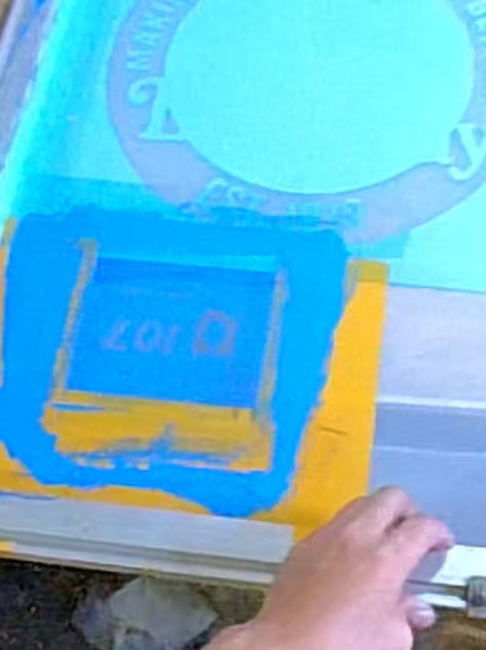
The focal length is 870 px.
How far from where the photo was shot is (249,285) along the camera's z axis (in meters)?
0.660

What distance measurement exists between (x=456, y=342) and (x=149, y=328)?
22.7cm

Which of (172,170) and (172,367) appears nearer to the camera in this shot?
(172,367)

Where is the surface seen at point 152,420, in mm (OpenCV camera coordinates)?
(-64, 69, 624)

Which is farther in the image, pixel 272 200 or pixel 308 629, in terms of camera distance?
pixel 272 200

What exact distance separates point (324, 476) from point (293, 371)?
0.266 feet

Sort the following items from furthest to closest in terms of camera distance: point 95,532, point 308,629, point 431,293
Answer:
1. point 431,293
2. point 95,532
3. point 308,629

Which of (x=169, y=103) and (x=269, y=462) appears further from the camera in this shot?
(x=169, y=103)

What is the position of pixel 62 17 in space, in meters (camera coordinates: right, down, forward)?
(-0.154, -0.261, 0.781)

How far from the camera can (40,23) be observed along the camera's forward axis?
2.555 ft

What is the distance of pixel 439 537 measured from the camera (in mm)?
499

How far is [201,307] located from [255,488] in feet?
0.492

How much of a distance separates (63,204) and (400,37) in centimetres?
32.0

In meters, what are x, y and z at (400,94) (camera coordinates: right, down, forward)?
(0.131, -0.190, 0.737)

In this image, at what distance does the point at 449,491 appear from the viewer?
582 millimetres

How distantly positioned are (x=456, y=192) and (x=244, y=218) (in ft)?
0.545

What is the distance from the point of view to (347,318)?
64.0cm

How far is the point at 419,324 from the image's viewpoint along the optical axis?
633 mm

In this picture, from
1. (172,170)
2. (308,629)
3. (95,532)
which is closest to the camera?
(308,629)

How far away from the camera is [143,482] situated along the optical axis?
0.600 m

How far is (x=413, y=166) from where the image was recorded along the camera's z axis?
70.3cm

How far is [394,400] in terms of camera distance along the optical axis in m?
0.608

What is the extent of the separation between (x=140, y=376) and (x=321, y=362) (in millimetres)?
133
